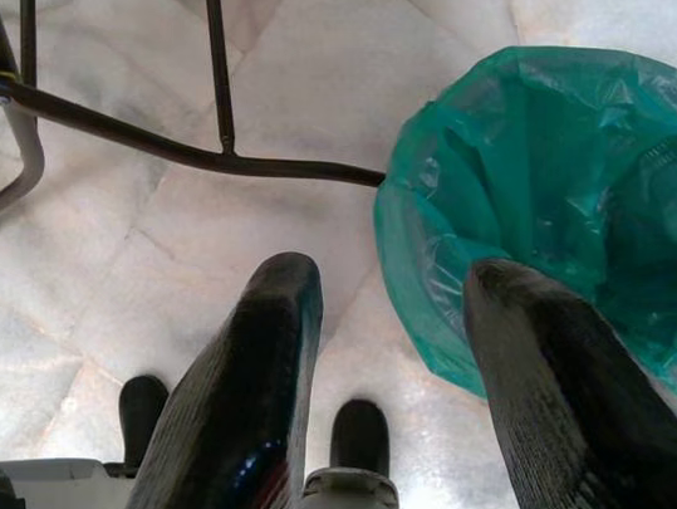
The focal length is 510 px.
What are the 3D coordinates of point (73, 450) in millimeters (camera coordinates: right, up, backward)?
(-346, -256, -652)

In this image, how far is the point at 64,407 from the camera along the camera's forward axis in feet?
2.18

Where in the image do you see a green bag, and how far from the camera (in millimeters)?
(568, 207), 537 millimeters

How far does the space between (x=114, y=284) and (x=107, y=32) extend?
15.74 inches

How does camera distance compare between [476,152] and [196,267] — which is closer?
[476,152]

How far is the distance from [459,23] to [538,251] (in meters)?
0.37

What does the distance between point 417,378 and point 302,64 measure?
466 millimetres

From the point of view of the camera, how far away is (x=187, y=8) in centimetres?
76.2

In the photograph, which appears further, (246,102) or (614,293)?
(246,102)

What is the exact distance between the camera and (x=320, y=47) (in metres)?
0.73

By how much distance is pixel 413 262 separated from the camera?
401 millimetres

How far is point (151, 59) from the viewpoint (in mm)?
749

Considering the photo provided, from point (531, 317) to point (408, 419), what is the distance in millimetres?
597

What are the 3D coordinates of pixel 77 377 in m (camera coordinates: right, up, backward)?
(-0.352, -0.166, -0.670)

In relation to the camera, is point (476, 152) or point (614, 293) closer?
point (476, 152)

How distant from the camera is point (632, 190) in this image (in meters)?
0.48

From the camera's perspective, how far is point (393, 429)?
0.63 m

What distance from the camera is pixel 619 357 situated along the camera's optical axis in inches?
2.54
